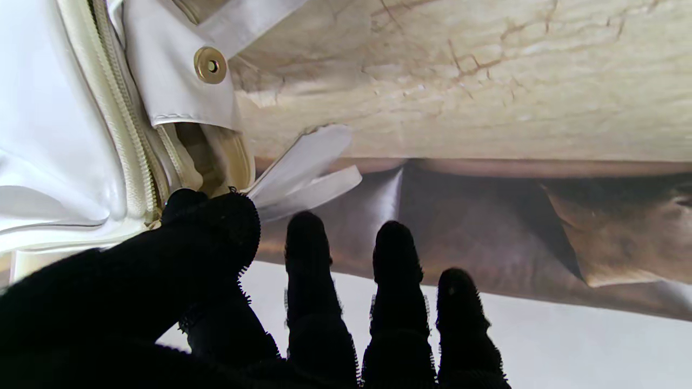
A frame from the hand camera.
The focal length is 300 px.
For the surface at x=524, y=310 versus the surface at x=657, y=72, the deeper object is the surface at x=524, y=310.
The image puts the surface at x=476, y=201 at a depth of 48 cm.
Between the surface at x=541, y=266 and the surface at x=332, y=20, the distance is 45 cm.
